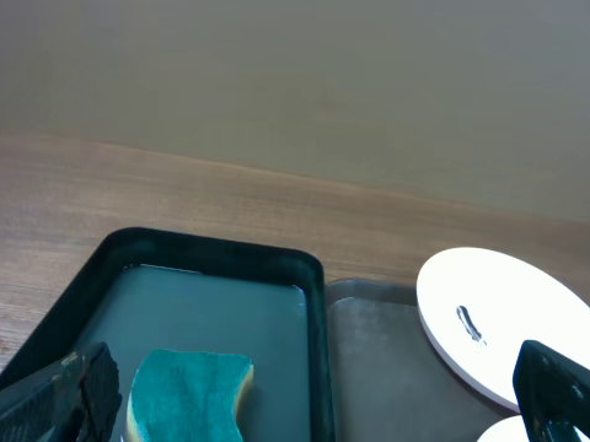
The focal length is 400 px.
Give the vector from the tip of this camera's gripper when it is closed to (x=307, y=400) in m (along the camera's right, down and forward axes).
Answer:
(0.005, 0.092, 0.182)

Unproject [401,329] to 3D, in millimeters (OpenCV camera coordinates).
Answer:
(97, 99, 357)

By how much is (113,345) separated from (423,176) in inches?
19.66

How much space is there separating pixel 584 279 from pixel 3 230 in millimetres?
670

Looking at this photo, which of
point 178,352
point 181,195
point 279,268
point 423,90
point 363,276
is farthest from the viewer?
point 423,90

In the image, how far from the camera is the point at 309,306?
35.5 centimetres

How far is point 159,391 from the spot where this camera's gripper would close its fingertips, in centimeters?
17.5

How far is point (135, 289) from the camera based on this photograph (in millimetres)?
347

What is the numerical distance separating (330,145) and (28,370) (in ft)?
1.537

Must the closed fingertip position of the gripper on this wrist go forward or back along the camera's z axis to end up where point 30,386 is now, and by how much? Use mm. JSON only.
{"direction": "back", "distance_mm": 21}

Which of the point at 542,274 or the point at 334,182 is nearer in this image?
the point at 542,274

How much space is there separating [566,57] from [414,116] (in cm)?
21.8

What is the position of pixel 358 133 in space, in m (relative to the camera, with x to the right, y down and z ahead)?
(0.095, -0.132, 0.595)

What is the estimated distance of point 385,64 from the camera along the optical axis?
0.545 meters

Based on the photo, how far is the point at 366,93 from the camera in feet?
1.856

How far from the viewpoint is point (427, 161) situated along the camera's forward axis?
614mm

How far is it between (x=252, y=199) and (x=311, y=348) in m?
0.263

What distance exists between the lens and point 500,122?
1.899ft

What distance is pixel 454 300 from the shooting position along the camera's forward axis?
37.9 centimetres

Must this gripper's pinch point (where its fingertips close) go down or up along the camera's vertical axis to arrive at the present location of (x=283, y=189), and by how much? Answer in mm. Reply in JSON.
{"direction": "up", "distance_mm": 79}

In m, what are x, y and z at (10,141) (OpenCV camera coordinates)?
(-0.386, -0.108, 0.559)

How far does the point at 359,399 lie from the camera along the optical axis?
287 mm

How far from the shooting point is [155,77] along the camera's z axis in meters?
0.566

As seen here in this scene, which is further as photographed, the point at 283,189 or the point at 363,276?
the point at 283,189

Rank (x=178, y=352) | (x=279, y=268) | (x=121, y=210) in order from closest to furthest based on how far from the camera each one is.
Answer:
(x=178, y=352) → (x=279, y=268) → (x=121, y=210)

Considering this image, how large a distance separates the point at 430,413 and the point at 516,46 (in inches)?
19.48

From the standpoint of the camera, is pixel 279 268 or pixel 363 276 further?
pixel 363 276
